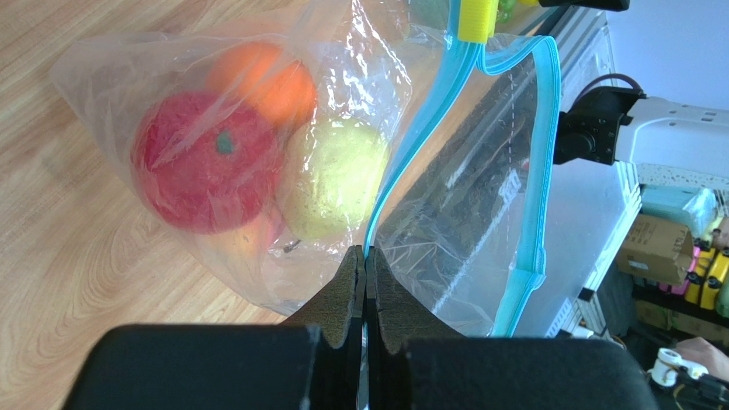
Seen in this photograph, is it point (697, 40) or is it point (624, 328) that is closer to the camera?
point (697, 40)

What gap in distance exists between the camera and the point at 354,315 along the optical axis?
0.274 feet

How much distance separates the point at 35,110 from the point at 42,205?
0.060 meters

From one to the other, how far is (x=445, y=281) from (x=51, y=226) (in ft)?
1.375

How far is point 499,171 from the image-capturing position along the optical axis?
532mm

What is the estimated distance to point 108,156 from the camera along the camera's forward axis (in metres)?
0.255

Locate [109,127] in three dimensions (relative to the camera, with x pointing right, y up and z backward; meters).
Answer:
(-0.170, 0.052, -0.253)

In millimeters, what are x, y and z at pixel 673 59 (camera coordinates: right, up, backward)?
(521, 245, -631)

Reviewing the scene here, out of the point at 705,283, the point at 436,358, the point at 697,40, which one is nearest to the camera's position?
the point at 436,358

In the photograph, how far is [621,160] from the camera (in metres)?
0.417

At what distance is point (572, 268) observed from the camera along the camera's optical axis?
76.6 cm

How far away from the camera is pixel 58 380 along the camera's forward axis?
0.268 meters

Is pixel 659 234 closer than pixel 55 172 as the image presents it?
No

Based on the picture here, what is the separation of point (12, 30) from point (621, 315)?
4461 millimetres

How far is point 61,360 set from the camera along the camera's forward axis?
0.267 m

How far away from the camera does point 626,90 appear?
1.416ft

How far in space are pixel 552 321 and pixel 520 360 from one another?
839 mm

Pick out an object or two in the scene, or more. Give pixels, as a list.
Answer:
- yellow-green fruit (331, 175)
- round red fruit (195, 162)
